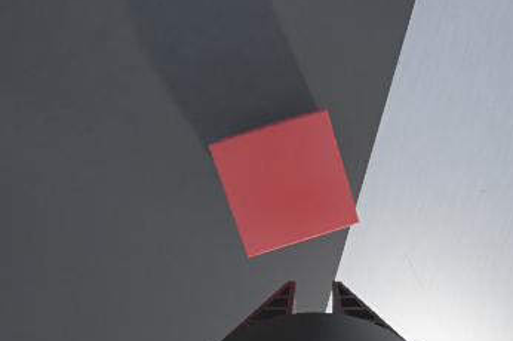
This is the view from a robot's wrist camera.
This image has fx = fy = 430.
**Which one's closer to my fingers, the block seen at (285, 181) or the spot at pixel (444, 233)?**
Should be the block seen at (285, 181).

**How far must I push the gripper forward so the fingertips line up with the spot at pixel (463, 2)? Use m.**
Something like 0.118m.

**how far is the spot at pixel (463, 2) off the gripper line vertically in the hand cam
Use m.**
Jog 0.129m up.

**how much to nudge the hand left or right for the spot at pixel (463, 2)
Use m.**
From here, 0.088m to the right.

